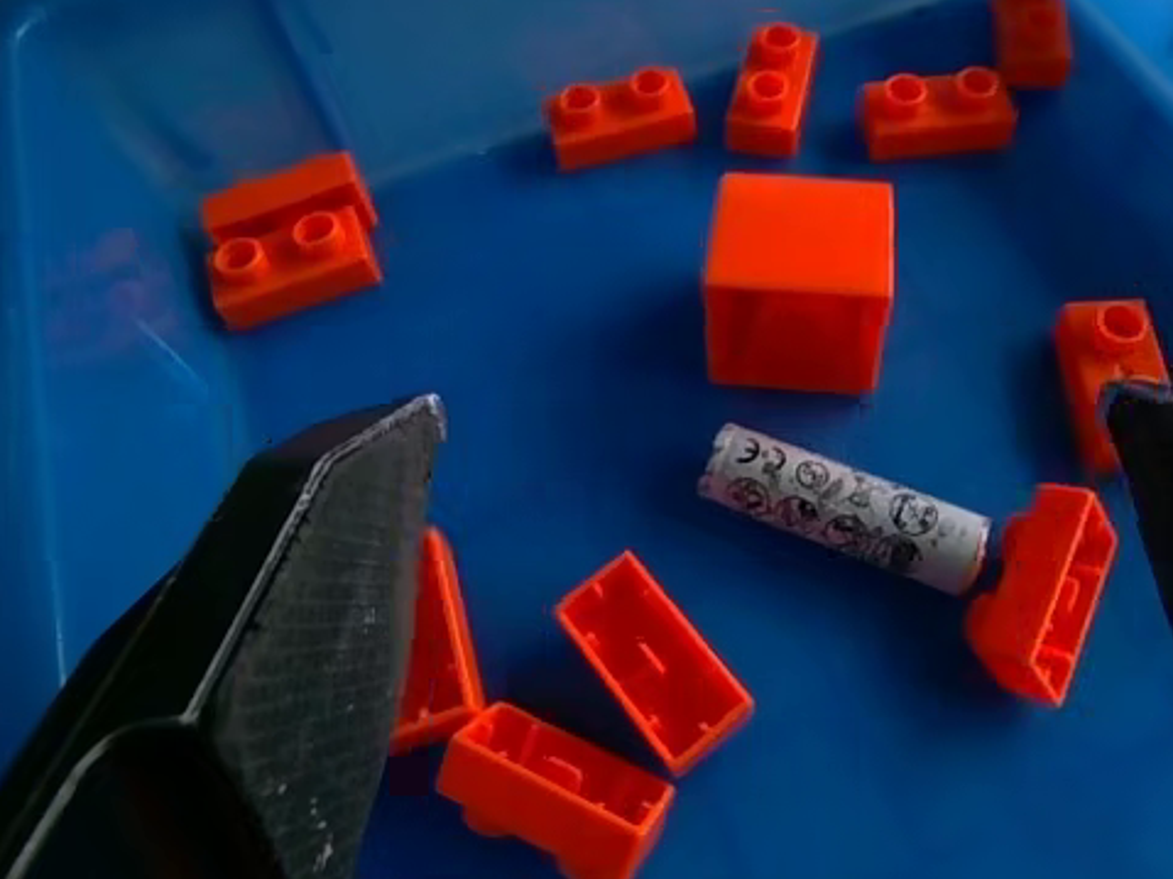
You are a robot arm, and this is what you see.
> What is the longest dimension of the silver-grey AA battery? In centimeters, please.
around 4.7 cm
> How much is the width of the silver-grey AA battery? In centimeters, please.
1.3 cm, roughly.
